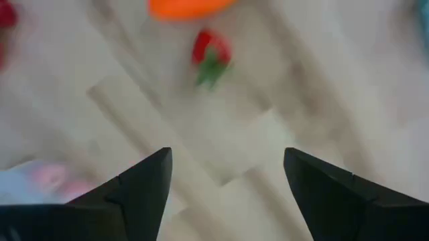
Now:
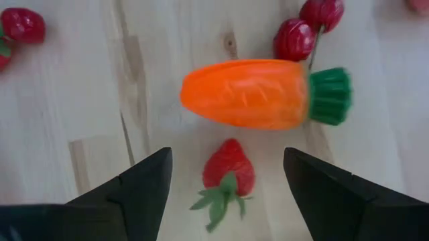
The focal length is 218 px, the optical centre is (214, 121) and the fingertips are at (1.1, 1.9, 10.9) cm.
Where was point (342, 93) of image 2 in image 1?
out of view
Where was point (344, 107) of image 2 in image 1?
out of view
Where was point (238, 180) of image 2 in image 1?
[217, 49]
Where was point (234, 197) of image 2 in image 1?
[222, 68]
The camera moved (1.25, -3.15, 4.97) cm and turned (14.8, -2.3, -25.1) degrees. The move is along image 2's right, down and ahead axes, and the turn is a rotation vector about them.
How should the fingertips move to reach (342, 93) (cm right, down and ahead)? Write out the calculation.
Same point in image 1: out of view, so can't triangulate
Depth ≈ 11.8 cm
Right of the camera = (x - centre x) × depth / focal length = (342 - 214) × 11.8 / 218 = 6.9 cm
Down from the camera = (y - centre y) × depth / focal length = (93 - 121) × 11.8 / 218 = -1.5 cm
Offset = (right, down, depth) - fingertips = (6.9, -1.5, 11.8) - (1.1, 1.9, 10.9) = (5.8, -3.4, 0.9) cm
Would closing now pinch that exact spot? no
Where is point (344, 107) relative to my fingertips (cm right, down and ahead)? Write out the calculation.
Same point in image 1: out of view, so can't triangulate
Depth ≈ 11.9 cm
Right of the camera = (x - centre x) × depth / focal length = (344 - 214) × 11.9 / 218 = 7.1 cm
Down from the camera = (y - centre y) × depth / focal length = (107 - 121) × 11.9 / 218 = -0.8 cm
Offset = (right, down, depth) - fingertips = (7.1, -0.8, 11.9) - (1.1, 1.9, 10.9) = (6.0, -2.7, 1.0) cm
Would closing now pinch that exact spot? no
